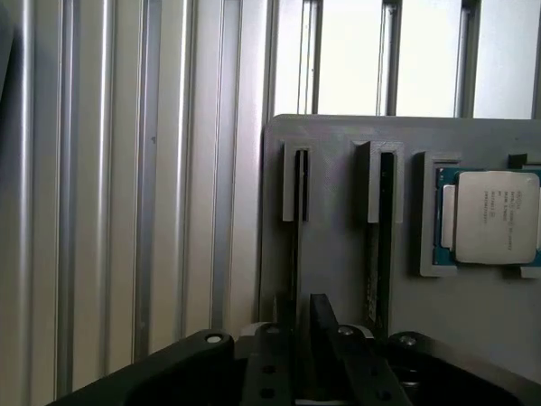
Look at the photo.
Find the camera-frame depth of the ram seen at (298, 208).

14.9 centimeters

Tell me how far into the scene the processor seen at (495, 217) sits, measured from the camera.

15.9 centimeters

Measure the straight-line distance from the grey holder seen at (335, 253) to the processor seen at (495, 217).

7.4 centimeters

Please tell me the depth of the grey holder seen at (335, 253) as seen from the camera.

17.5 centimeters

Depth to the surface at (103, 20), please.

17.8 centimeters

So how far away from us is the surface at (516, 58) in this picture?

17.8 centimeters

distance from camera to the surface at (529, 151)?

17.2 centimeters

